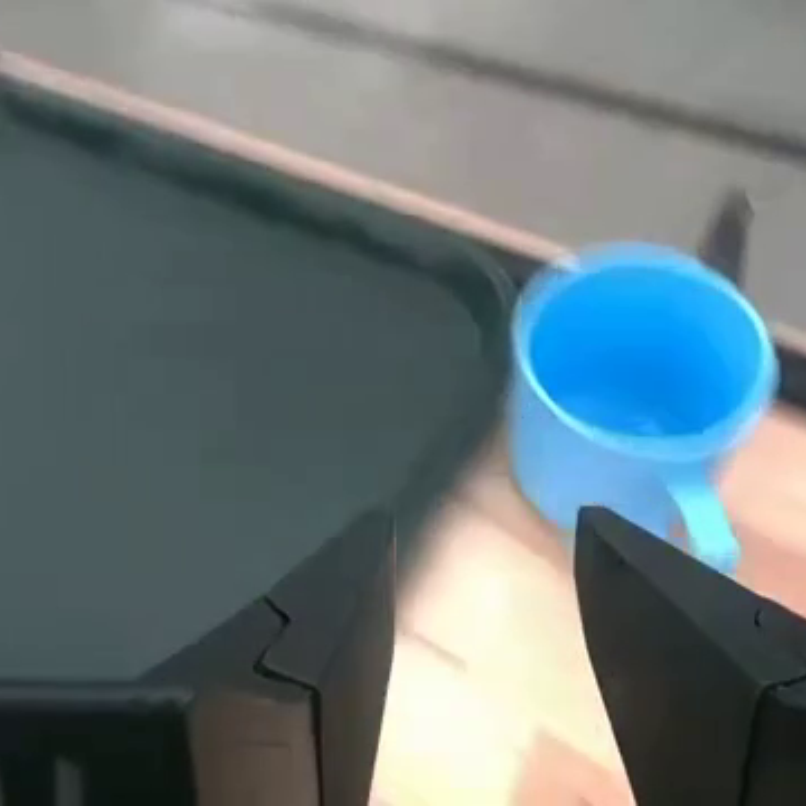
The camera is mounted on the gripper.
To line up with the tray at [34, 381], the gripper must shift left.
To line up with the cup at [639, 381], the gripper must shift right.
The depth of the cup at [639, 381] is 31.7 centimetres.
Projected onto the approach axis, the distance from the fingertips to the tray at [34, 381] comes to 24.6 centimetres.
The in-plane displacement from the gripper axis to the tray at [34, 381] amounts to 20.2 centimetres left and 5.8 centimetres down.
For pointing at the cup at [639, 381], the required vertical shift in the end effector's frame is down.
